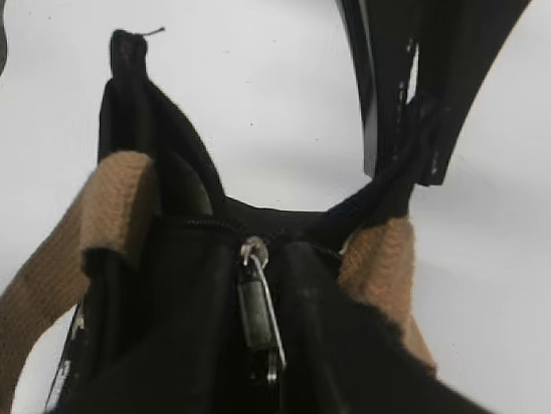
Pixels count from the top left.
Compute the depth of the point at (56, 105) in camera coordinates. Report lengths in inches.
About 13.0 in
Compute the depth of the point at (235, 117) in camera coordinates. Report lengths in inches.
About 13.5 in
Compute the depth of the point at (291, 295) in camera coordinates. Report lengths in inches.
About 4.0 in
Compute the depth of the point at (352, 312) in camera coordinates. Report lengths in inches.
About 3.5 in
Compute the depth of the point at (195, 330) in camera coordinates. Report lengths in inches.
About 3.2 in
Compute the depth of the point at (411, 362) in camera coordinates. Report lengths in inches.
About 2.9 in
